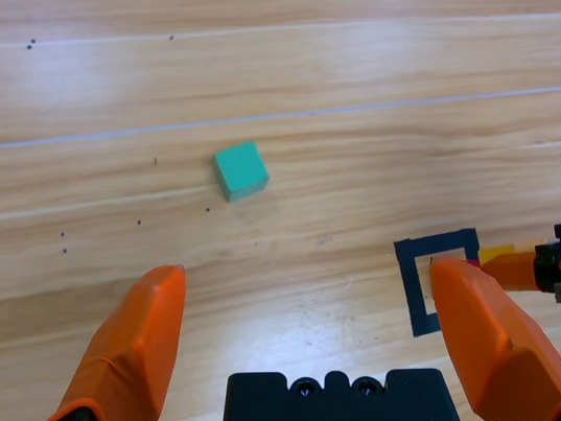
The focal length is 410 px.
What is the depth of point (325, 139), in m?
0.443
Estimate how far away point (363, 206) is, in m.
0.442
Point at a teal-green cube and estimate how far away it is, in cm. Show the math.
Position in the image: (240, 171)
Edge pixels: (219, 179), (262, 162)
Span in the image = √((262 − 219)² + (179 − 162)²) = 46 px
Physical span ≈ 4.3 cm
Depth = focal length × physical span / span in the image = 410 × 4.3 / 46 = 38.3 cm
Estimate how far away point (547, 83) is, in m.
0.509
